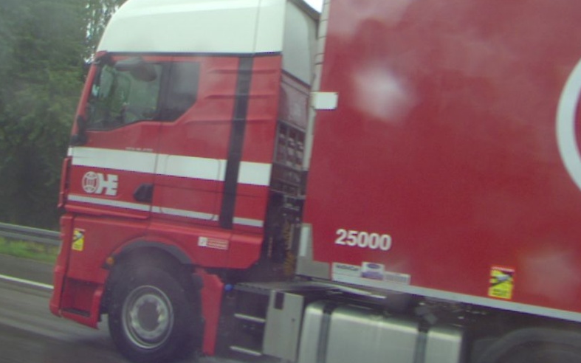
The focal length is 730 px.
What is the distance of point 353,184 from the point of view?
265 inches

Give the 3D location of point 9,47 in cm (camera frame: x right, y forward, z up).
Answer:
(-1036, 2591, 478)

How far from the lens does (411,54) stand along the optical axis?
632cm

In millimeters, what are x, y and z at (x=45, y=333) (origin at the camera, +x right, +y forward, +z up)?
(-2694, 7702, -1626)

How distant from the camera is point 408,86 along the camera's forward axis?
628 centimetres

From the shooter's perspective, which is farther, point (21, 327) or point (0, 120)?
point (0, 120)

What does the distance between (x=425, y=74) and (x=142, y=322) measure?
137 inches

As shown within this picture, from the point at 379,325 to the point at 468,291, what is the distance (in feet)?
2.41

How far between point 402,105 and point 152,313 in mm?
3056

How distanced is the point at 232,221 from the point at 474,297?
7.15 ft

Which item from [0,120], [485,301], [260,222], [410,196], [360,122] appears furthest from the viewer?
[0,120]

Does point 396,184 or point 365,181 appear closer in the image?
point 396,184

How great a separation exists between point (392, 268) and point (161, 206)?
2.35 m

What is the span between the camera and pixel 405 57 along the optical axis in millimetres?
6468

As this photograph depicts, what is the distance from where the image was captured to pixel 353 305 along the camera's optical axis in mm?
6049

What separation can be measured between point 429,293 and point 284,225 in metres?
1.37

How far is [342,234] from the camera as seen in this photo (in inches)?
248

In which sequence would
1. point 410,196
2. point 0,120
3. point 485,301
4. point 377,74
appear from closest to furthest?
point 485,301
point 410,196
point 377,74
point 0,120

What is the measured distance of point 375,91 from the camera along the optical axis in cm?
782

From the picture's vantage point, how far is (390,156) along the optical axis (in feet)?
20.3

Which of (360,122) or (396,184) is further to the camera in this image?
(360,122)

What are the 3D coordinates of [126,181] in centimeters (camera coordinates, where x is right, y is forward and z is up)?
(-160, 702, 0)

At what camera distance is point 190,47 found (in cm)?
716
